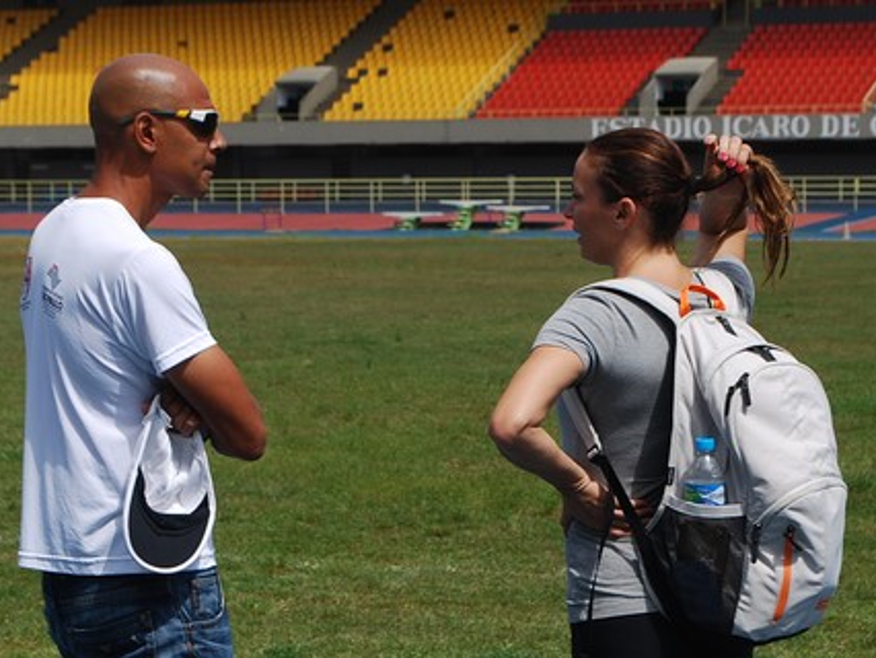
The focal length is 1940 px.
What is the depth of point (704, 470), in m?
3.943
